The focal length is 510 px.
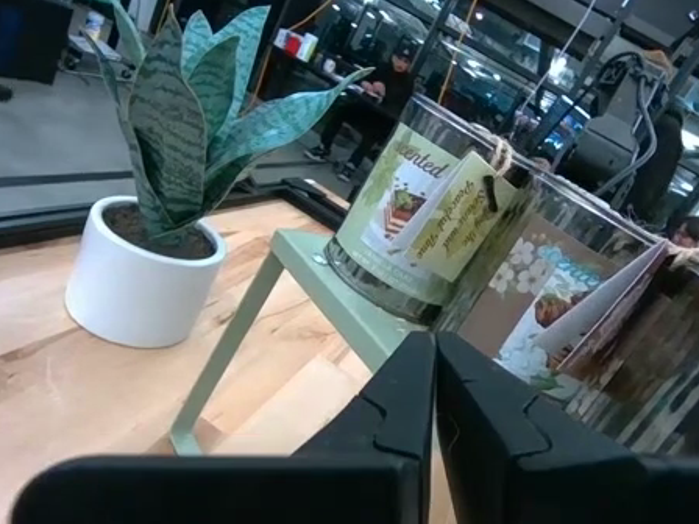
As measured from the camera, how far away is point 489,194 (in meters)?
0.205

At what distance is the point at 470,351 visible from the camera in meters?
0.091

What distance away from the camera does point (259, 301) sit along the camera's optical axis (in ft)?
0.905

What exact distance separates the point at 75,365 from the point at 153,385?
0.155ft

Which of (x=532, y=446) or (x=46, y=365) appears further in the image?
(x=46, y=365)

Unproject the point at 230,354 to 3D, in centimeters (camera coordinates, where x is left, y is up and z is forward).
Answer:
(6.7, -5.3, 29.1)

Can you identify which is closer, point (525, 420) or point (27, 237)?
point (525, 420)

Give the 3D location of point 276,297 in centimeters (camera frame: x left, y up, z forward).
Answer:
(7.0, -3.5, 50.3)

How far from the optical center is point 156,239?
1.163ft

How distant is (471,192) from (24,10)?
10.952 feet

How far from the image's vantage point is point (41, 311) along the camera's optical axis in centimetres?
35.2

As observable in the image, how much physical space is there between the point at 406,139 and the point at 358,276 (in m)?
0.066

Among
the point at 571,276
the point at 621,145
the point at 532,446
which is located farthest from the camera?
the point at 621,145

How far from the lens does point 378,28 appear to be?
11.377 feet

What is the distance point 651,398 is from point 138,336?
0.319 m

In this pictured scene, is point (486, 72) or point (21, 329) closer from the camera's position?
point (21, 329)

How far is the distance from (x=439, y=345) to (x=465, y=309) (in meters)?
0.113

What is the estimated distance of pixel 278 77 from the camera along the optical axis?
3.638m

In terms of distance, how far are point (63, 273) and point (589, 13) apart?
384.2cm

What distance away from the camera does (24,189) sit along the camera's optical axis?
79.85 inches

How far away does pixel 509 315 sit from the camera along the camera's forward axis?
185 millimetres

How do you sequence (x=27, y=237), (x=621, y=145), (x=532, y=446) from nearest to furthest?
(x=532, y=446)
(x=27, y=237)
(x=621, y=145)

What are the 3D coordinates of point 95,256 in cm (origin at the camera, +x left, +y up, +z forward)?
(16.6, 0.3, 34.5)
